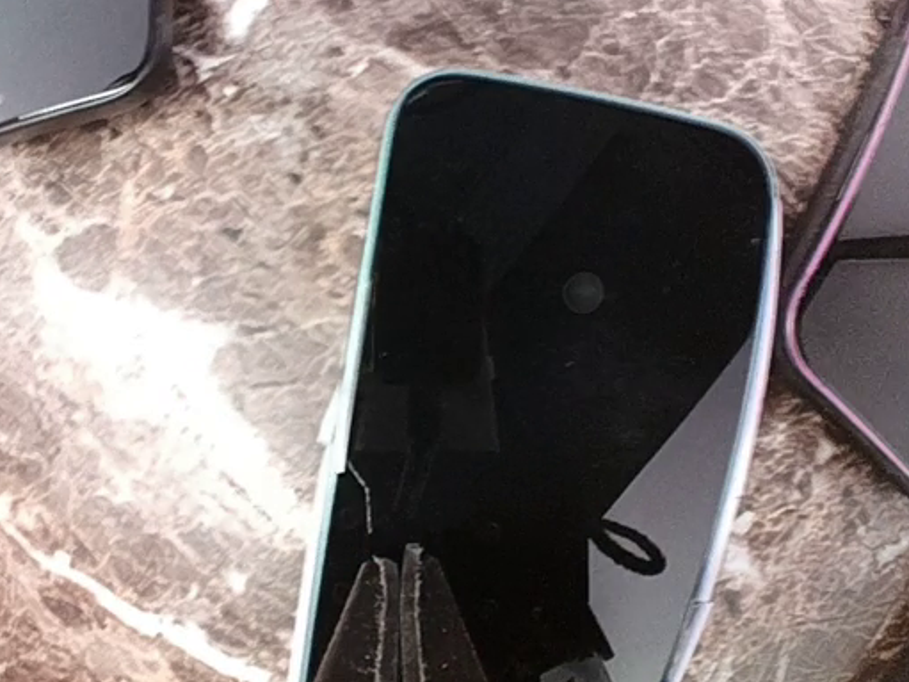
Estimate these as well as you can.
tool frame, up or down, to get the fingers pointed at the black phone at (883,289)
Move the gripper up.
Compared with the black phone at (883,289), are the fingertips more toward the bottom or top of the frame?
The fingertips are closer to the bottom edge than the black phone at (883,289).
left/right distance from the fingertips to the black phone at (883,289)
I'd say 97 millimetres right.
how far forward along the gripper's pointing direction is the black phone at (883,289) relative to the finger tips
23 millimetres forward.
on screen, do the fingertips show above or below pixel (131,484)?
The fingertips appear below pixel (131,484) in the picture.
